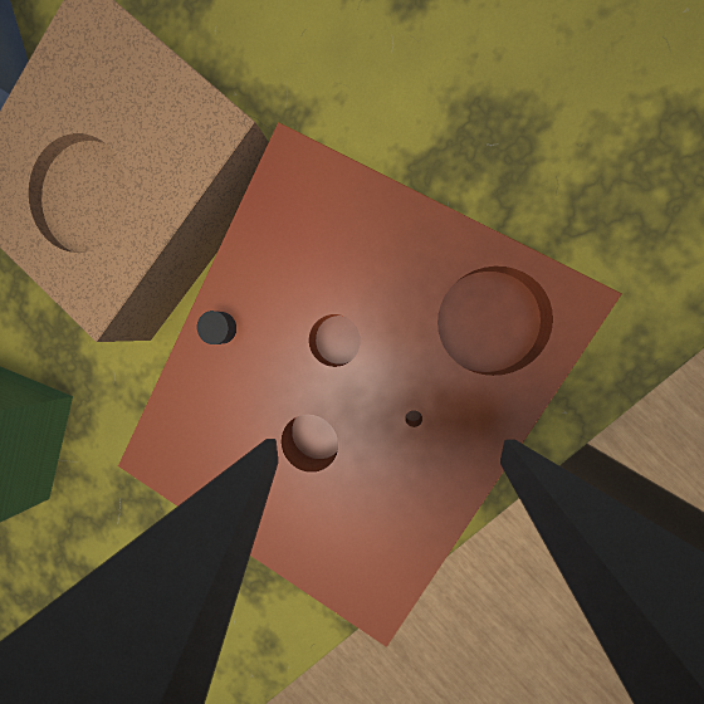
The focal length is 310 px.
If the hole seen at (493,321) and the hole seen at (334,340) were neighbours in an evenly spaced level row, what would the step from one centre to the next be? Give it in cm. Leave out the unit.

6.7

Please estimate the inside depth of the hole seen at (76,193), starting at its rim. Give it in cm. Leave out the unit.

0.6

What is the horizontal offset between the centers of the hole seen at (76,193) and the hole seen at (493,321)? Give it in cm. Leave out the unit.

19.6

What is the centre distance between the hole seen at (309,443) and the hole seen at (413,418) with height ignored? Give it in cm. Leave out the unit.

4.9

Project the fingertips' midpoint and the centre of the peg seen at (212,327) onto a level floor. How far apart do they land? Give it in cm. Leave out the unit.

8.8

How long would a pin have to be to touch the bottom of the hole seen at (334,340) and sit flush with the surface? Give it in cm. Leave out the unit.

1.2

